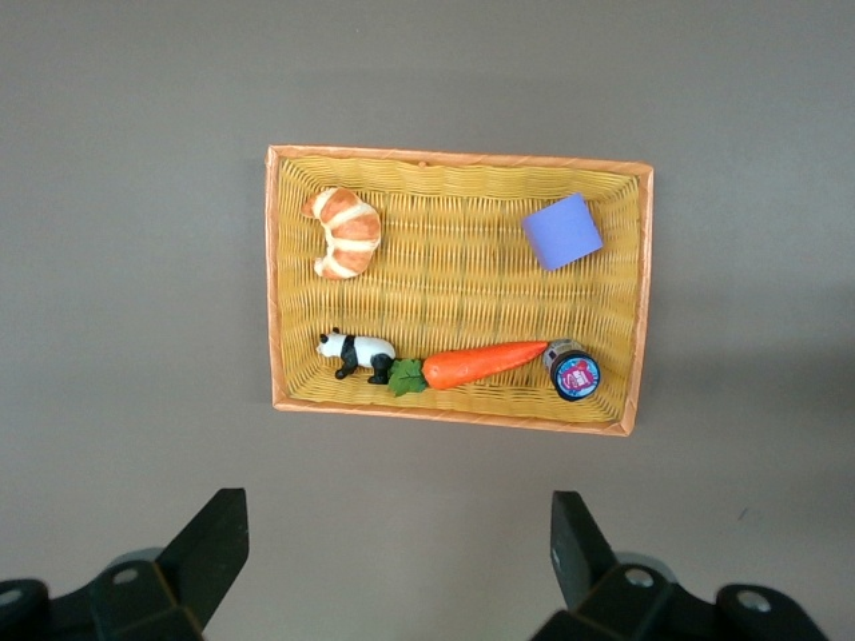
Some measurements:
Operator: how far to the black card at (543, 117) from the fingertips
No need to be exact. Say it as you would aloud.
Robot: Not in frame.
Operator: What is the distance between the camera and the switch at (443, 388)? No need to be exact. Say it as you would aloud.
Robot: Not found.
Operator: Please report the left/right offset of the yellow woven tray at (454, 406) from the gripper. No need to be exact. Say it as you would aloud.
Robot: Right four centimetres.
